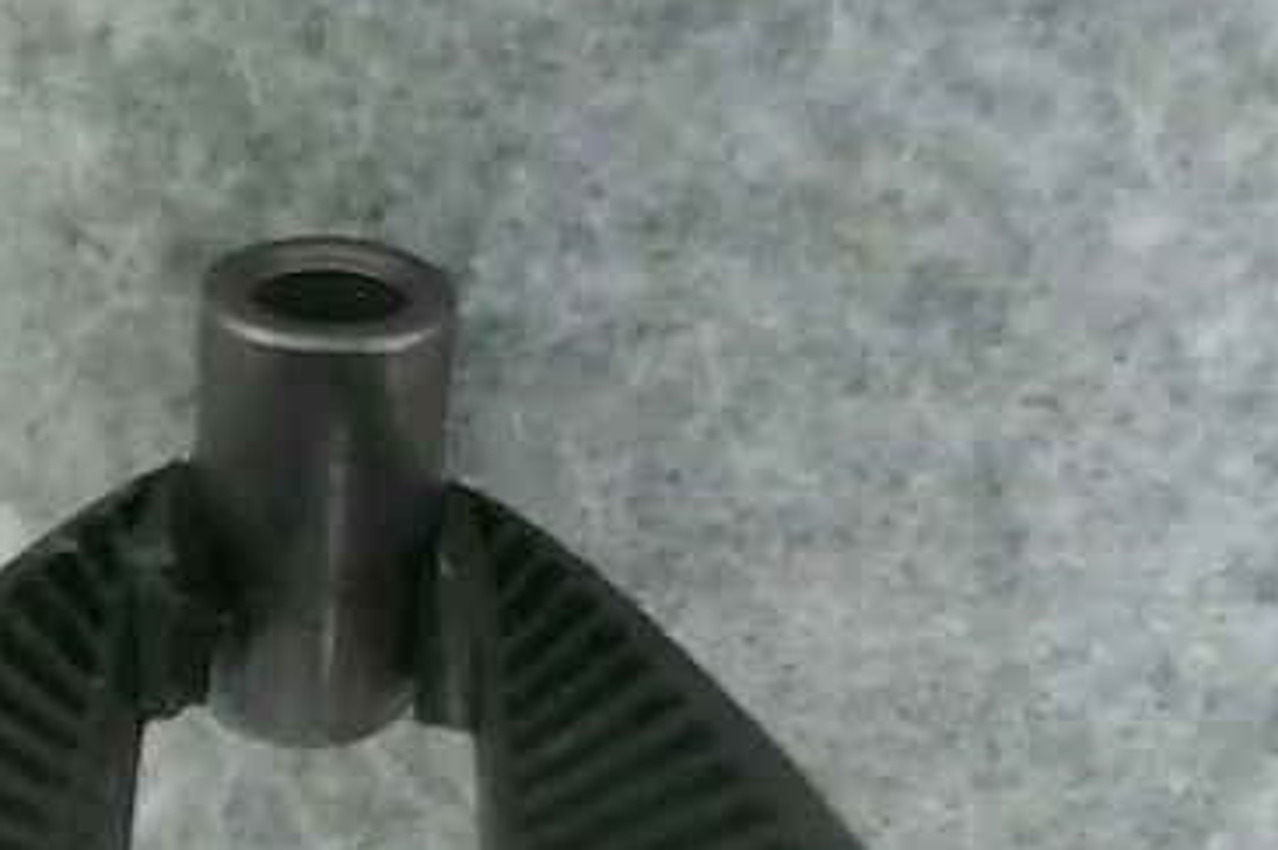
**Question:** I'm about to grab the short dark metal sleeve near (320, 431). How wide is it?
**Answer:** 0.7 inches.

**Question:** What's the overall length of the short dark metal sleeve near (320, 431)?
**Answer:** 1.6 inches.

